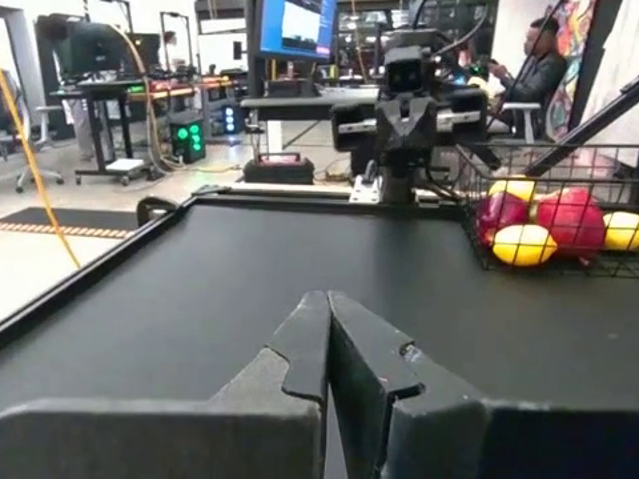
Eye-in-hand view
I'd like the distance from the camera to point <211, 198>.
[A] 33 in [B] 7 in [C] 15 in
A
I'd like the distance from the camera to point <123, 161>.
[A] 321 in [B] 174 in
B
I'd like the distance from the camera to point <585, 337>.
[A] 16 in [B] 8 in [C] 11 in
A
